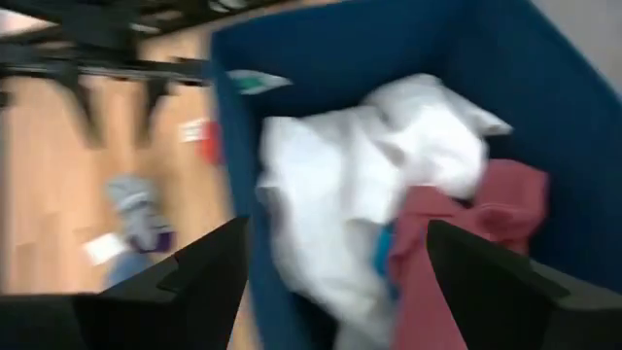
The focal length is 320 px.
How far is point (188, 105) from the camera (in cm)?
52.4
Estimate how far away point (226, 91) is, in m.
0.27
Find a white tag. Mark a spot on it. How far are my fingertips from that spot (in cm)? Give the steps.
Where the fingertips would meet: pixel (342, 230), depth ≈ 10.9 cm
White tag: pixel (107, 246), depth ≈ 45.4 cm
Ahead = object depth - fingertip depth = 45.4 - 10.9 = 34.5 cm
Right of the fingertips ≈ -30.8 cm
Down from the fingertips ≈ 8.2 cm
Total distance = sqrt(ahead^2 + right^2 + down^2) = sqrt(34.5^2 + (-30.8)^2 + 8.2^2) = 47.0 cm
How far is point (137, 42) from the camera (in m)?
0.31
